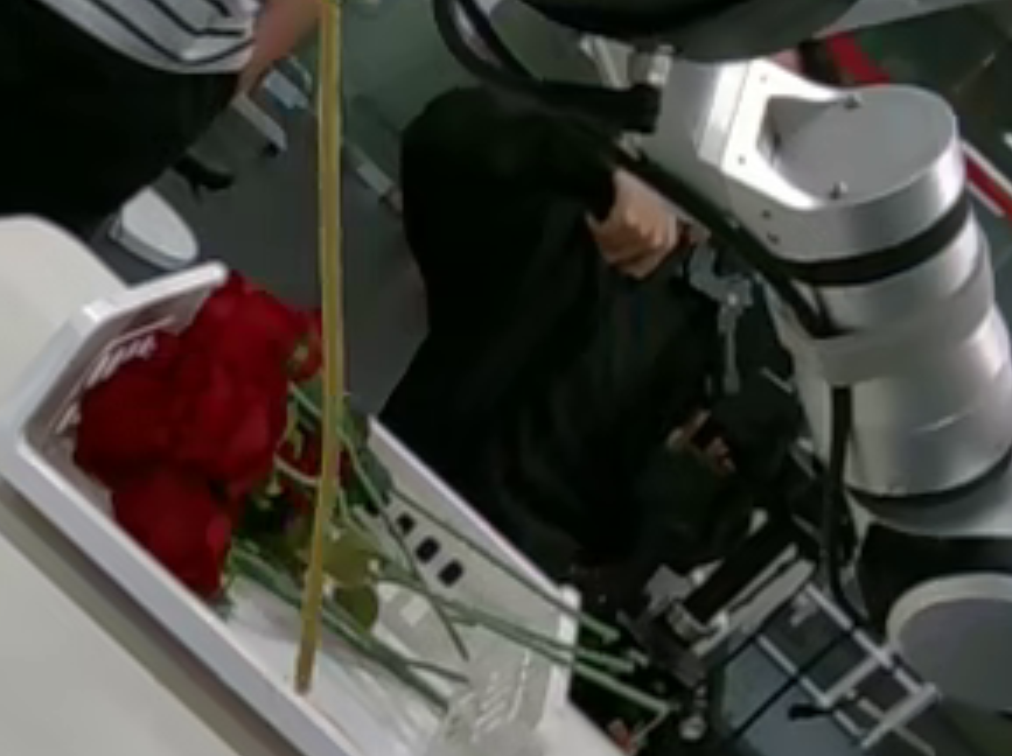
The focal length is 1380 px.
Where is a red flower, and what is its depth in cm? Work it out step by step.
Location: (183, 526)
Opposite edges: (134, 478), (227, 563)
Size in the image = √((227 − 134)² + (563 − 478)²) = 126 px
Physical size ≈ 7.6 cm
Depth = focal length × physical size ÷ size in the image = 1380 × 7.6 ÷ 126 = 83.2 cm
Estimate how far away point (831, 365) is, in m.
0.470
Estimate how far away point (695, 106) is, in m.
0.413
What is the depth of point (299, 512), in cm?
92.3
